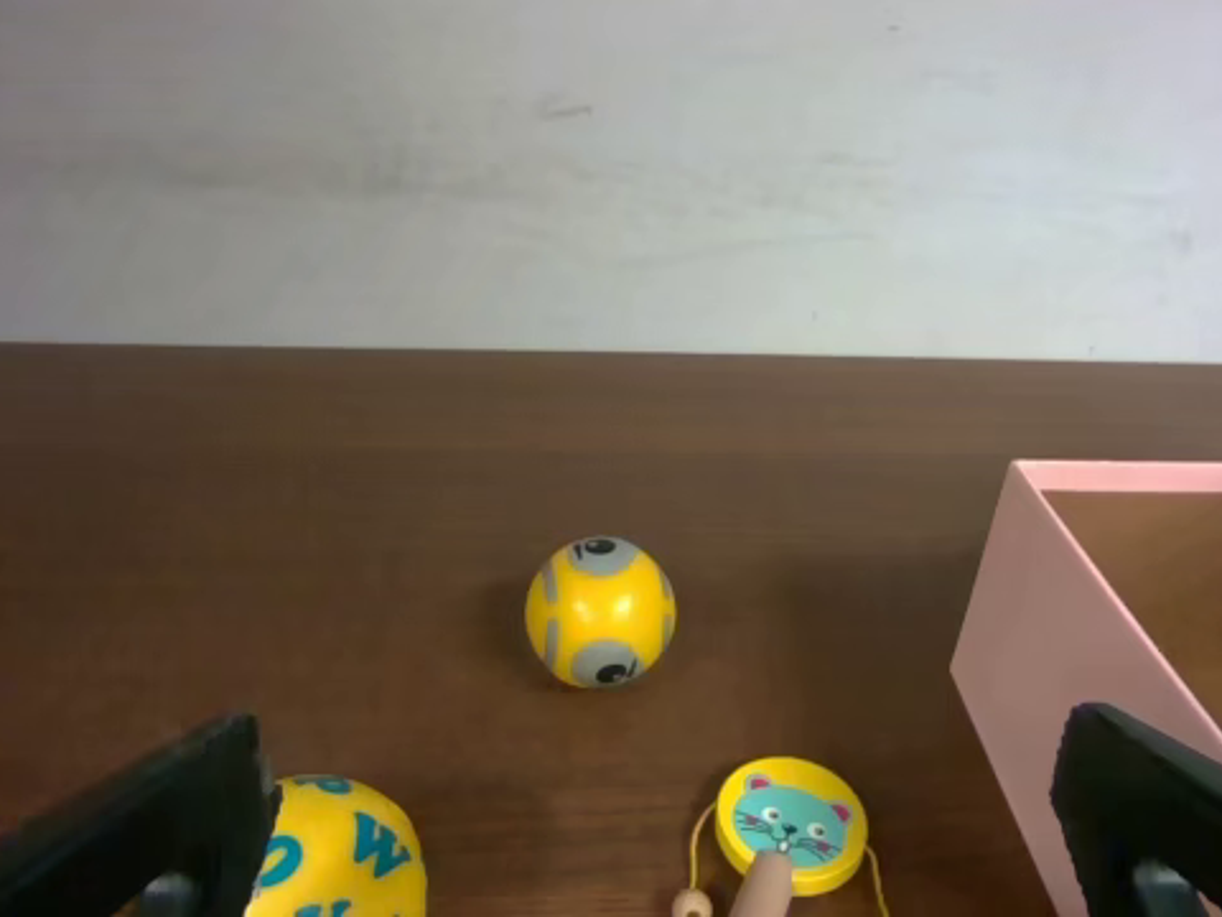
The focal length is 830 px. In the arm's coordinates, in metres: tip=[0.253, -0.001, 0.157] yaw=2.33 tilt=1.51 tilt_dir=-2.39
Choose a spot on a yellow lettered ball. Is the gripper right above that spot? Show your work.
Yellow lettered ball: pixel (344, 869)
Where the gripper would land: below the picture
Offset right in the picture ≈ -0.077 m
Offset up in the picture ≈ 0.062 m
Picture right, in the arm's axes = (cos(yaw), sin(yaw)) = (cos(2.33), sin(2.33)) = (-0.688, 0.725)
Picture up, in the arm's axes = (-sin(yaw), cos(yaw)) = (-0.725, -0.688)
Move = offset right × picture right + offset up × picture up = -0.077 × (-0.688, 0.725) + 0.062 × (-0.725, -0.688) = (0.008, -0.098) m
Goal = tip + move = (0.253, -0.001) + (0.008, -0.098) = (0.261, -0.099) m
Length of the move = √(0.008² + (-0.098)²) = 0.098 m
Lined up (within 0.02 m)? 0.098 ≥ 0.02, so no
